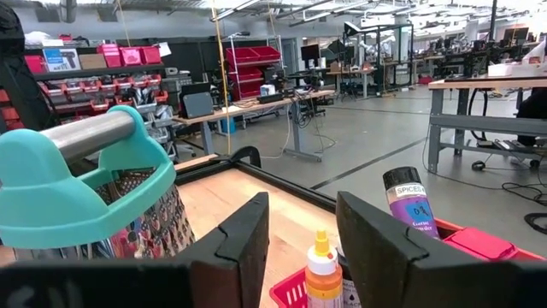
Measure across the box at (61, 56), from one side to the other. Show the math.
True span: about 14.3 cm
Opposite edges: (61, 48), (61, 70)
Span in pixels = 70 - 48 = 22 px
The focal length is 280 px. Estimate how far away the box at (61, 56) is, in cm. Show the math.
Depth = focal length * true span / span in pixels = 280 * 14.3 / 22 = 182.0 cm
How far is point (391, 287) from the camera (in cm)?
6.5
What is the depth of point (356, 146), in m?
3.471
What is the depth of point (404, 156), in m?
2.974
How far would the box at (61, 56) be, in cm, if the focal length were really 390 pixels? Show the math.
Depth = focal length * true span / span in pixels = 390 * 14.3 / 22 = 253.5 cm
